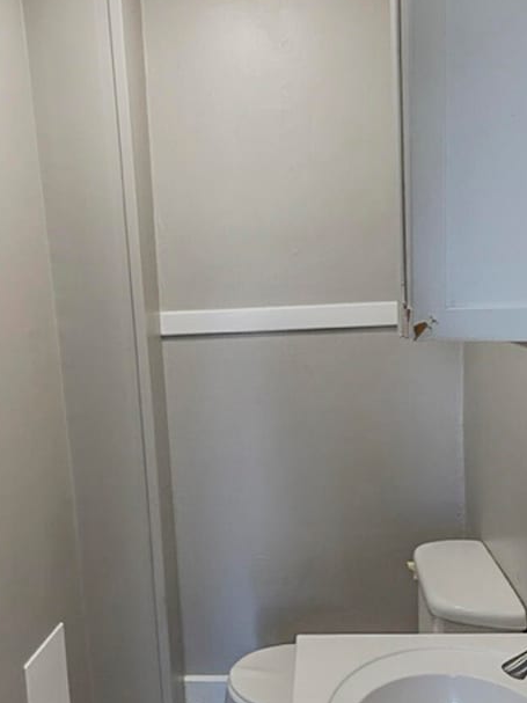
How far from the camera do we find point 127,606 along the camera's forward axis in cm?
186

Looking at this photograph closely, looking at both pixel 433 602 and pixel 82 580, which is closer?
pixel 433 602

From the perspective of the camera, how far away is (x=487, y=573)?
5.06 feet

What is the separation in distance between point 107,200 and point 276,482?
991mm

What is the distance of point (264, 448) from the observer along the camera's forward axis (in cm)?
201

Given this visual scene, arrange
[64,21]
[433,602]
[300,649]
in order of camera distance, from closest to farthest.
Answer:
1. [300,649]
2. [433,602]
3. [64,21]

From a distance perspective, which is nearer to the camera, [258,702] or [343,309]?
[258,702]

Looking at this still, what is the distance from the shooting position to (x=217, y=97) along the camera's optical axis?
1915 millimetres

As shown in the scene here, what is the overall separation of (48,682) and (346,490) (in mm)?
1011

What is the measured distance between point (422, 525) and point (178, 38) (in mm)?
1665

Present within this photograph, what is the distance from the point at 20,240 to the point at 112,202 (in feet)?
0.91

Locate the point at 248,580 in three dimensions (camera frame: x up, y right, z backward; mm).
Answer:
(-757, -50, -2042)

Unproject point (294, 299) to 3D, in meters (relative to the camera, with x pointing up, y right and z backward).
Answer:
(0.16, 0.10, -1.96)

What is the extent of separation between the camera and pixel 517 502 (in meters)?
1.45

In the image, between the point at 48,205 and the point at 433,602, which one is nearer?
the point at 433,602

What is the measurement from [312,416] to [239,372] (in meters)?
0.27

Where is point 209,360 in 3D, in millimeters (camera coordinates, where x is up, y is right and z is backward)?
(-31, -172, -1998)

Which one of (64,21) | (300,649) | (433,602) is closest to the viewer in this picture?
(300,649)

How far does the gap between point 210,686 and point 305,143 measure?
1787mm

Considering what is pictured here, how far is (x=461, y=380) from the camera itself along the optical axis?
77.0 inches

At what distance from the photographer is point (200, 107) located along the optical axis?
1.92m

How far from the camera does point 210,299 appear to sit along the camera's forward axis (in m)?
1.98

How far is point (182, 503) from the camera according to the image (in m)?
2.04
